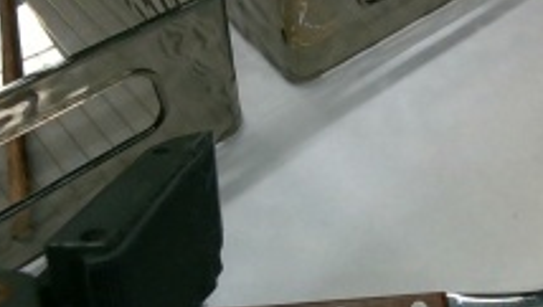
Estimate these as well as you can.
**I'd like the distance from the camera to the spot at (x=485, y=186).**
The depth is 21.7 cm.

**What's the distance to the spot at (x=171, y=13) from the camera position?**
17.7 cm or so.

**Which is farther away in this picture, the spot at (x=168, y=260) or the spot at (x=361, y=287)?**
The more distant is the spot at (x=361, y=287).

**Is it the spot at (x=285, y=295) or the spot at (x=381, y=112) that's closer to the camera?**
The spot at (x=285, y=295) is in front.

